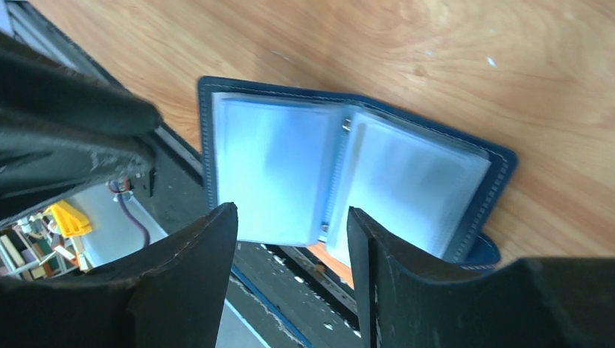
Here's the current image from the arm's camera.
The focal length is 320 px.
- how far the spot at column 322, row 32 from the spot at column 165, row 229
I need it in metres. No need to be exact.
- Around 0.31 metres
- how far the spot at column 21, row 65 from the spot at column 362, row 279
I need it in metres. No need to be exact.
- Around 0.15 metres
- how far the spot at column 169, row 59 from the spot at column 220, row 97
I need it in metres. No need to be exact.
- Around 0.14 metres
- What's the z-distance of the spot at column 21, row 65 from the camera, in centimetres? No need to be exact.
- Around 12 centimetres
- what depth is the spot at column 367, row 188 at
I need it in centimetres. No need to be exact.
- Around 17 centimetres
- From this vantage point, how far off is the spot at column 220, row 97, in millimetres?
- Around 155 millimetres
